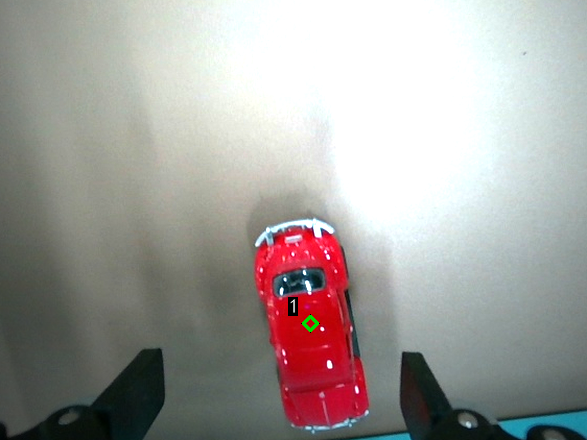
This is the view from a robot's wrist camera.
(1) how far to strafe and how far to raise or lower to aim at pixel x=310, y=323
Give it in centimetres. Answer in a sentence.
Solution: Go 1.0 centimeters right and 0.7 centimeters up.
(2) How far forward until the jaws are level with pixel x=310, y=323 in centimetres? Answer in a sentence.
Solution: It's 2.3 centimeters.
